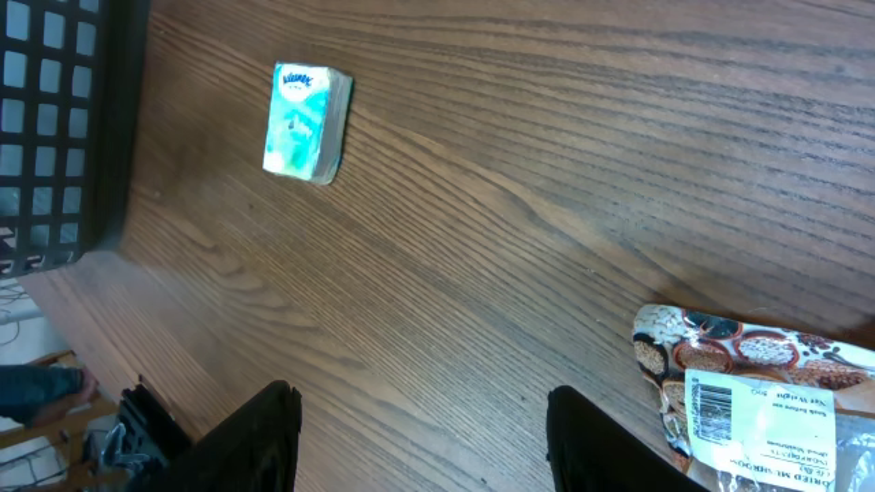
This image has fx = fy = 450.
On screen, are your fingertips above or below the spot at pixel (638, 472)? above
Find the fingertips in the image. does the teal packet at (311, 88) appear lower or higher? higher
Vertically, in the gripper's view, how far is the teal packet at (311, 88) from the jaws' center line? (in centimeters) up: 4.4 centimeters
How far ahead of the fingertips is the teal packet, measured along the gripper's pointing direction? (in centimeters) roughly 23.2 centimeters
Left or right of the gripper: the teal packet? left
